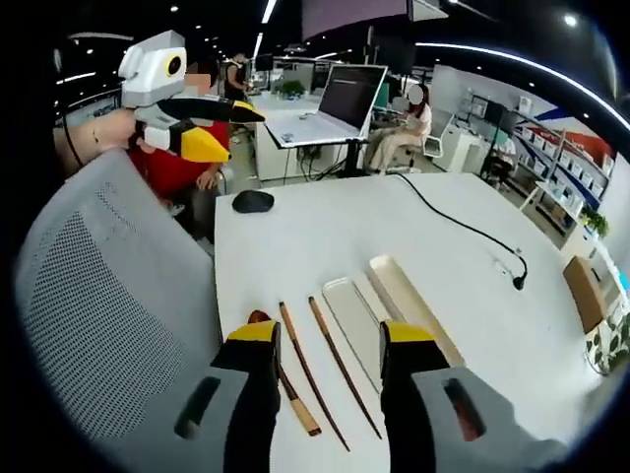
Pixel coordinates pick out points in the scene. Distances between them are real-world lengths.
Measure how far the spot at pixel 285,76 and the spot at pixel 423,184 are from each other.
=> roughly 420.2 cm
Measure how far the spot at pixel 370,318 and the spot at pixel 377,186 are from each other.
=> roughly 42.6 cm
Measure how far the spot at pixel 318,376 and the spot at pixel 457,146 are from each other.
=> roughly 373.5 cm
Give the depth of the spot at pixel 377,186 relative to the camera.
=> roughly 60.9 cm
